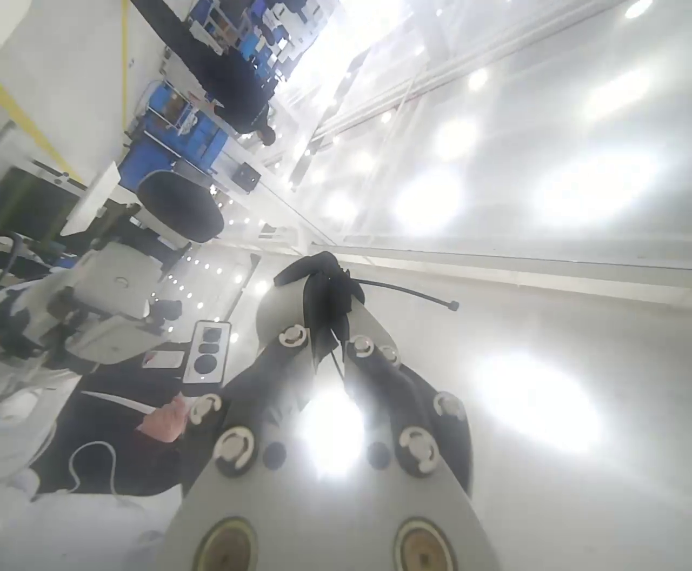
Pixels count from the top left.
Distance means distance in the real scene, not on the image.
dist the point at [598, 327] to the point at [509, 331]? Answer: 1.2 metres.
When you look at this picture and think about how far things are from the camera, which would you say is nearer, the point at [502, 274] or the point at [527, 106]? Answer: The point at [502, 274].
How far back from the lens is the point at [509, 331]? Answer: 4.9 metres.
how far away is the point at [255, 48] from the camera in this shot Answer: 5.1 metres.
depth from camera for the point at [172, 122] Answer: 4.9 metres.
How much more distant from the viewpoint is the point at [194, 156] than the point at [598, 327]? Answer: 1.4 metres.
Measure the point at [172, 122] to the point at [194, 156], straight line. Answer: 0.7 metres.
